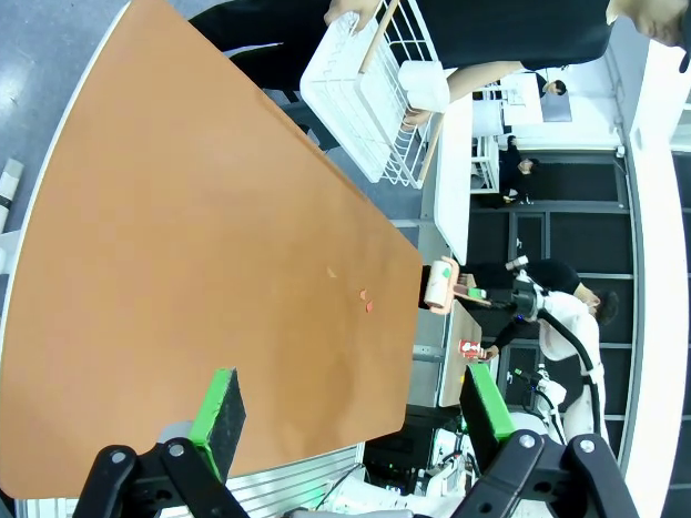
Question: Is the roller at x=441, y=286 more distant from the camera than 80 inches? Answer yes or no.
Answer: No.

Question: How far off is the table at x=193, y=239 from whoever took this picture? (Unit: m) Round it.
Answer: 0.48 metres or so.

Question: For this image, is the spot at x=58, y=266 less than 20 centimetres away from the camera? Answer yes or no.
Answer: No.

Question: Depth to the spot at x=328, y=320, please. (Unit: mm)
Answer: Somewhere near 796 millimetres.

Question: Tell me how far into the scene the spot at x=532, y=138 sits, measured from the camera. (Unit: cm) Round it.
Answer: 393 centimetres, roughly.

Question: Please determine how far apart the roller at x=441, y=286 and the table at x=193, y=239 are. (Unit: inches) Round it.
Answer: My estimate is 24 inches.

